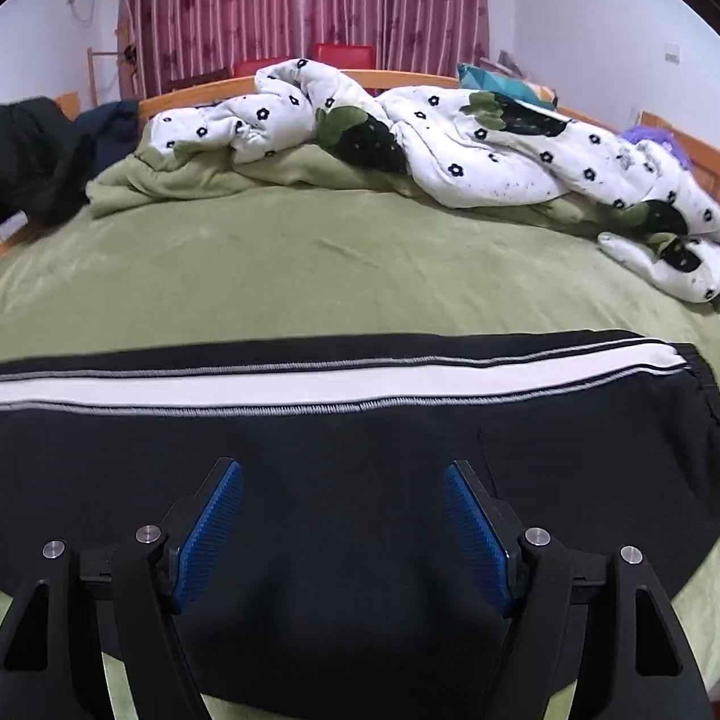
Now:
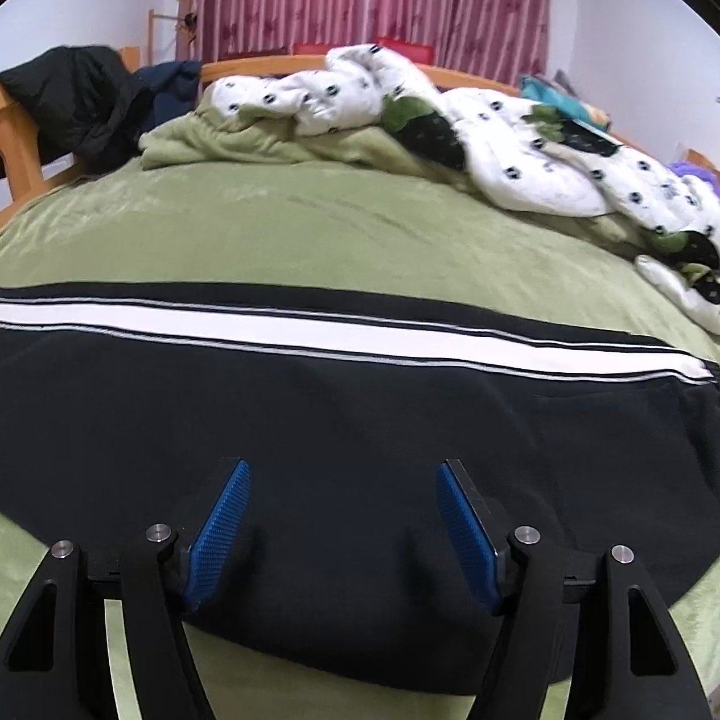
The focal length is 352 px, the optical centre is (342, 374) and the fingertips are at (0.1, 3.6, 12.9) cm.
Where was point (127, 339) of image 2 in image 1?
[87, 415]
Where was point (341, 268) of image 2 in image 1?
[279, 310]
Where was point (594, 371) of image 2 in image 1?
[552, 382]
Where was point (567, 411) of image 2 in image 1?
[520, 437]
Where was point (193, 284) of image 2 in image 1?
[141, 349]
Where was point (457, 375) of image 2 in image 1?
[401, 413]
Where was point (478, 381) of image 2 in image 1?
[423, 416]
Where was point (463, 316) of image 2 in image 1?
[402, 346]
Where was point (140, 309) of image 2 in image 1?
[95, 381]
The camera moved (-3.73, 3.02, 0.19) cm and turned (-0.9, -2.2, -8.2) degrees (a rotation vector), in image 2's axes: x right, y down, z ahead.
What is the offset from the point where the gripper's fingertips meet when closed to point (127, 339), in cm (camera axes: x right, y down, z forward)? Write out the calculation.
In image 1: (87, 415)
Lens distortion: too large to triangulate
Depth by eye ~ 25.0 cm
Right of the camera ~ -17.7 cm
Down from the camera ~ -2.9 cm
From the fingertips = (right, down, depth) - fingertips = (-17.7, -2.9, 25.0) - (0.1, 3.6, 12.9) = (-17.8, -6.5, 12.1) cm
Between the fingers? no
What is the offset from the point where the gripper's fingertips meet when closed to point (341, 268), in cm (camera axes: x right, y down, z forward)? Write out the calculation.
In image 1: (279, 310)
Lens distortion: small
Without the rotation = (279, 310) rotated by (0.9, 2.2, 8.2) degrees = (303, 297)
Shift in x = 303 - 341 = -38 px
Pixels from centre = 303 - 342 = -39 px
Depth = (focal length * move right - pixels from centre * move ahead) / shift = (352 * (-3.73) - (-39) * 0.19) / (-38) = (-1312.96 - (-7.41)) / (-38) = -1305.55 / (-38) = 34.4 cm
Right of the camera ~ -0.1 cm
Down from the camera ~ -10.7 cm
From the fingertips = (right, down, depth) - fingertips = (-0.1, -10.7, 34.4) - (0.1, 3.6, 12.9) = (-0.2, -14.3, 21.5) cm
Between the fingers? no
